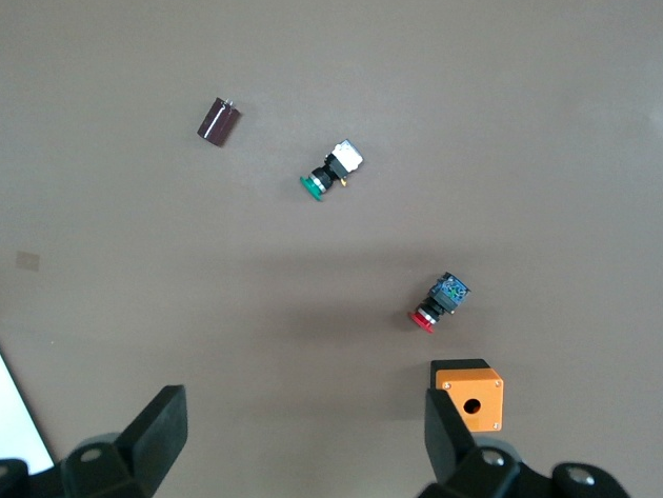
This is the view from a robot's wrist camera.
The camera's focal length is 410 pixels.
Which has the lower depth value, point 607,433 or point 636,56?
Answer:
Point 636,56
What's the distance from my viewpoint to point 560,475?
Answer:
10 cm
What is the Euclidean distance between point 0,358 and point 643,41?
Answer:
94 cm
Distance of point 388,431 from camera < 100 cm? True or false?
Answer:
True
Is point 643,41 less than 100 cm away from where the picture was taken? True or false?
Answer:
True
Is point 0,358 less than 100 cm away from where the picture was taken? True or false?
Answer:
True
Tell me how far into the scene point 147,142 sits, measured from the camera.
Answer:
52 cm
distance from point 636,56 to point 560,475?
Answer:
60 cm
